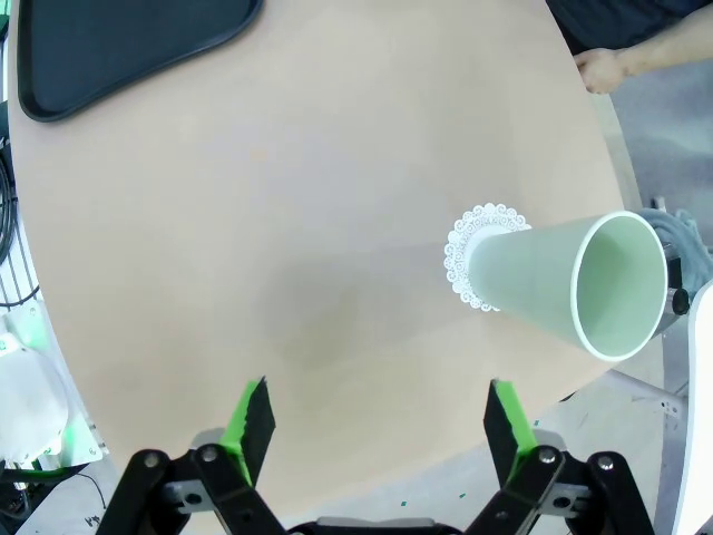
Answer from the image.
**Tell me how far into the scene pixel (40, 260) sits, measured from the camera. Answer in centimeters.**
~29.1 cm

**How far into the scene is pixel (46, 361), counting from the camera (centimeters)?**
~42.2 cm

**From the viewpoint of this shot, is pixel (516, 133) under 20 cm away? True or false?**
false

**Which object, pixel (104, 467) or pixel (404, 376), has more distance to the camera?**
pixel (104, 467)

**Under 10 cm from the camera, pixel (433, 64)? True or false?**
false

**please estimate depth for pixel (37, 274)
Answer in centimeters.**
~29.1 cm

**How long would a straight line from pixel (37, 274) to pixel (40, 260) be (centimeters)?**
~1.4 cm

